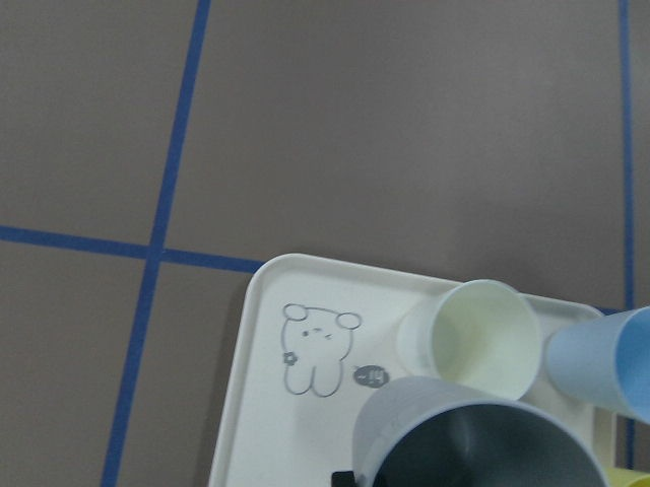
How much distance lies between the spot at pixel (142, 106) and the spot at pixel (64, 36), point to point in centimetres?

7.8 cm

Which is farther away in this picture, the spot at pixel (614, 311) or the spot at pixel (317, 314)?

the spot at pixel (614, 311)

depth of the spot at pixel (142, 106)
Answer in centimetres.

35.5 cm

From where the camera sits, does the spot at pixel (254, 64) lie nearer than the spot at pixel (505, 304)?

no

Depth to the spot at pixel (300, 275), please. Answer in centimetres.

35.4 cm

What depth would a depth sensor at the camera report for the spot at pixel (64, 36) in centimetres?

35.2 cm

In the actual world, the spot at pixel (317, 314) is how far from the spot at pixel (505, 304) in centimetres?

13.1 cm

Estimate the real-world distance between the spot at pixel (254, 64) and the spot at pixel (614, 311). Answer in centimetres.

36.8 cm

